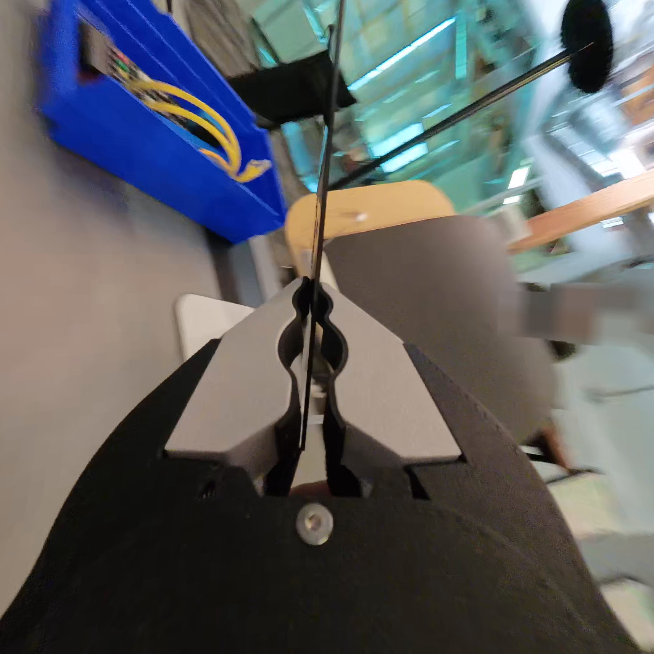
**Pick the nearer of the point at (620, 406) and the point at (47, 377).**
the point at (47, 377)

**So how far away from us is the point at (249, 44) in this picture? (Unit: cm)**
about 361 cm

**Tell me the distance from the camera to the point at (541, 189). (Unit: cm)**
about 351 cm

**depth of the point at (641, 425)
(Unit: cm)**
about 353 cm

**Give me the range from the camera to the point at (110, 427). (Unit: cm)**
about 25 cm

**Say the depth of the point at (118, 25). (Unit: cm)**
about 34 cm

